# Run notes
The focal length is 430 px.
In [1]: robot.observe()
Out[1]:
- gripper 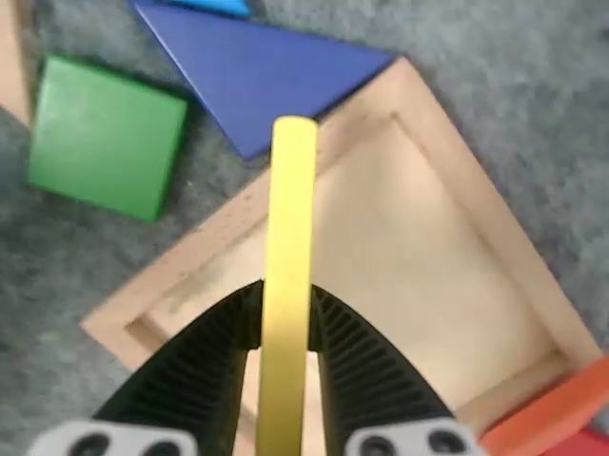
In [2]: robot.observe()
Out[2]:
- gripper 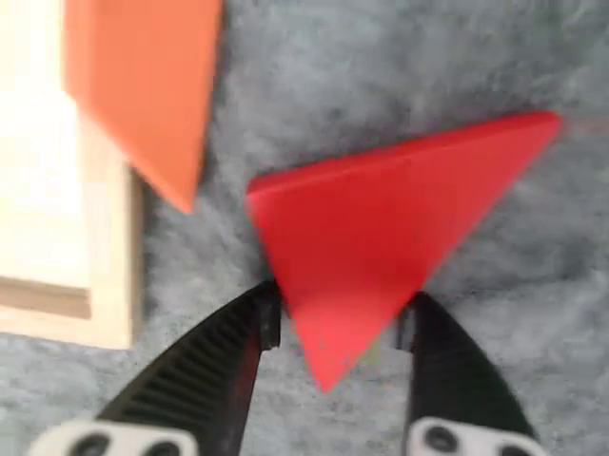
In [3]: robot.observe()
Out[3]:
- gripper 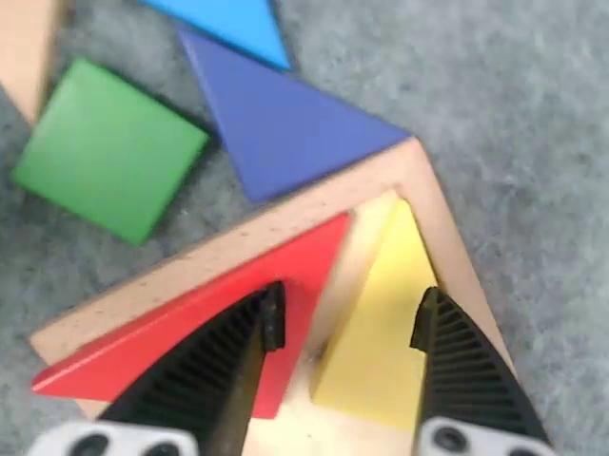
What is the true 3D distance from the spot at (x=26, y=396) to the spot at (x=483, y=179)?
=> 16.8 cm
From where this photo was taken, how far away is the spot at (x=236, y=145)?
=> 12.0 cm
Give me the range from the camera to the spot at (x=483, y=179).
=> 14.2 cm
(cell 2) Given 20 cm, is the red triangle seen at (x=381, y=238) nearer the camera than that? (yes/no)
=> yes
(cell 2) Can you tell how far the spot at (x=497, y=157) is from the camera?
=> 9.5 cm
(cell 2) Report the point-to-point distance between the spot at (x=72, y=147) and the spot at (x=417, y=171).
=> 7.9 cm
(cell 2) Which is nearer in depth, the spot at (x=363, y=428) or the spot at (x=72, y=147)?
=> the spot at (x=72, y=147)
